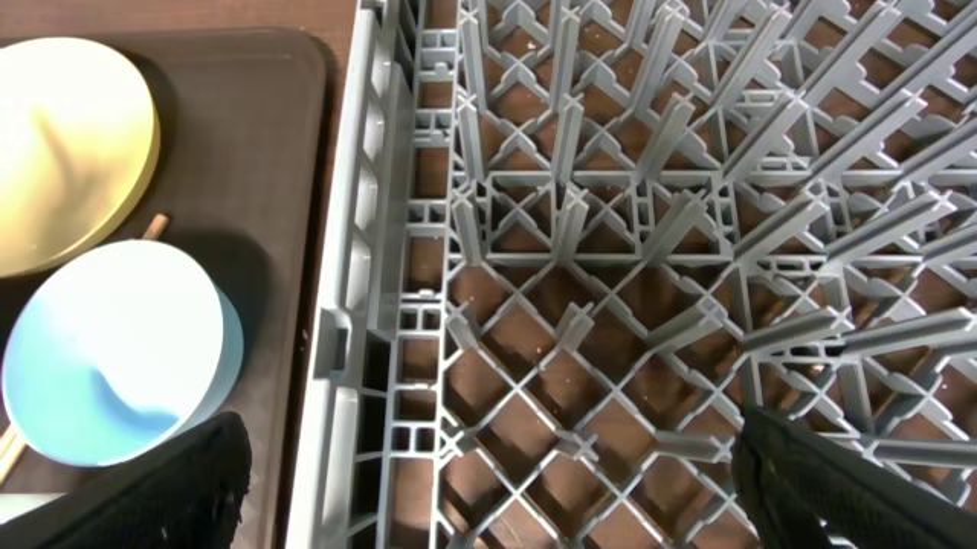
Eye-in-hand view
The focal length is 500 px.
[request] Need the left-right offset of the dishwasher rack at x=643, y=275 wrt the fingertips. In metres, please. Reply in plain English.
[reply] Roughly 0.095 meters to the right for the dishwasher rack at x=643, y=275.
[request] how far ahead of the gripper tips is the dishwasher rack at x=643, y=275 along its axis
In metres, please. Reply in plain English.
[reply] 0.201 meters or so.
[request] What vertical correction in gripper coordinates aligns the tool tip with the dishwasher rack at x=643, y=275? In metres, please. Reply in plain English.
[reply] For the arm to point straight at the dishwasher rack at x=643, y=275, its up/down shift in the gripper frame is 0.055 meters down.
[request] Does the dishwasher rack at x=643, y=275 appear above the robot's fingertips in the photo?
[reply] Yes.
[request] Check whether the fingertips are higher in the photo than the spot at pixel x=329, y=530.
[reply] Yes.
